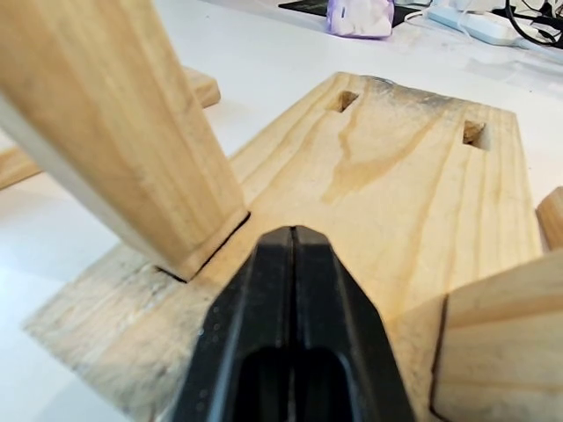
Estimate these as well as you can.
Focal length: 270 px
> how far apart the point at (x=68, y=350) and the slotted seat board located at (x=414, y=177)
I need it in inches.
5.8 inches.
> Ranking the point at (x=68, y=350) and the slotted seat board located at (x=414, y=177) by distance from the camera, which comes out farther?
The slotted seat board located at (x=414, y=177).
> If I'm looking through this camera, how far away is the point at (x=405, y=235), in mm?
106 millimeters.
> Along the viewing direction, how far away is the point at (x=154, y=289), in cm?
8.6 centimeters.
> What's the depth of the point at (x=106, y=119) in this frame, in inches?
2.5 inches.
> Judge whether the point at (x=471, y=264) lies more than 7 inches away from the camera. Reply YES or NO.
NO.
